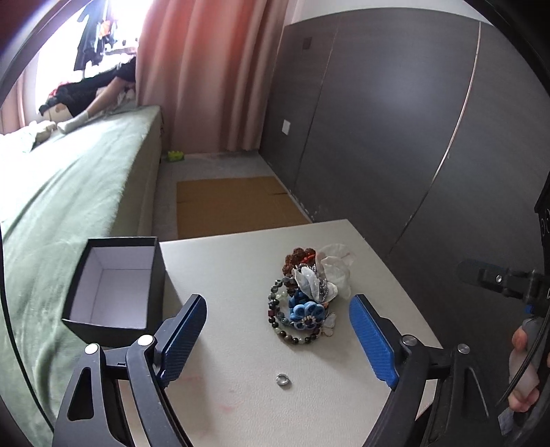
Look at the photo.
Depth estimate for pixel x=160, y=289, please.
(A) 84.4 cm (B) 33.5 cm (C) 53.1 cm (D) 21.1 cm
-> D
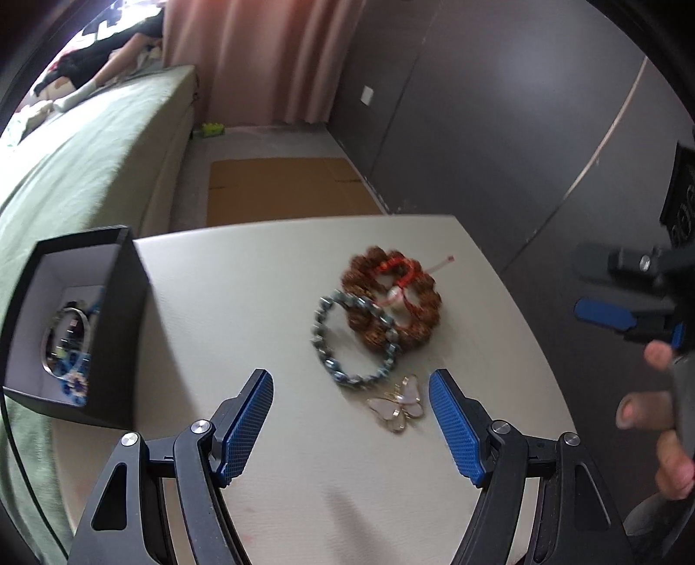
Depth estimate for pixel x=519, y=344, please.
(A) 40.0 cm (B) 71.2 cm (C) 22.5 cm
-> C
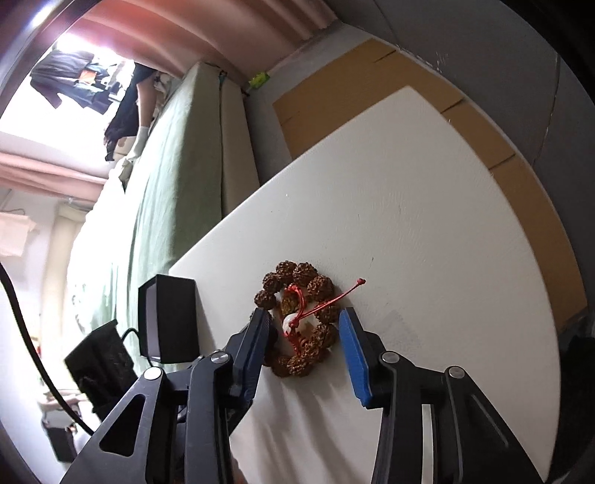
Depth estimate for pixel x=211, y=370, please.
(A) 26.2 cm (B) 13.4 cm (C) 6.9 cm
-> C
